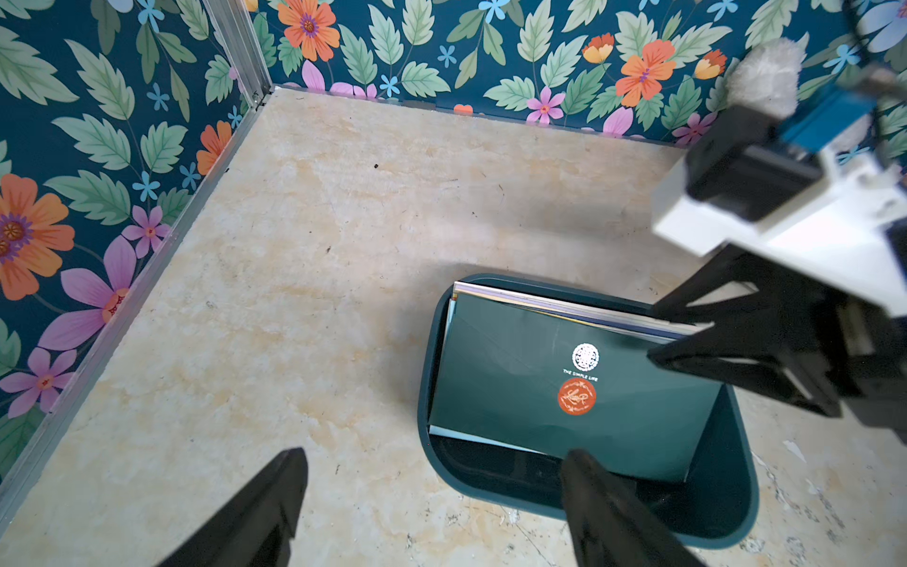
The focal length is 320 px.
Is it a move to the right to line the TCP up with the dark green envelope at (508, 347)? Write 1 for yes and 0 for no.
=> 1
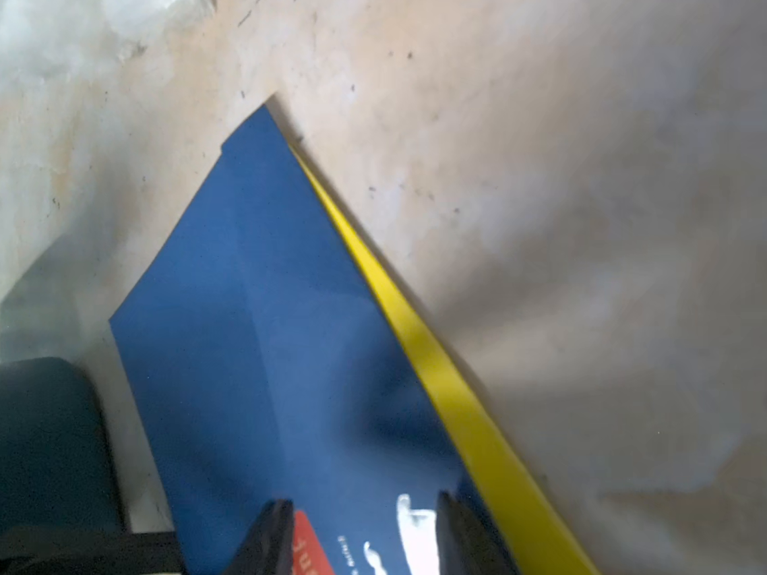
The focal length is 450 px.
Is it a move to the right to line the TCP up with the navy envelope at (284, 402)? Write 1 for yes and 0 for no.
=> 0
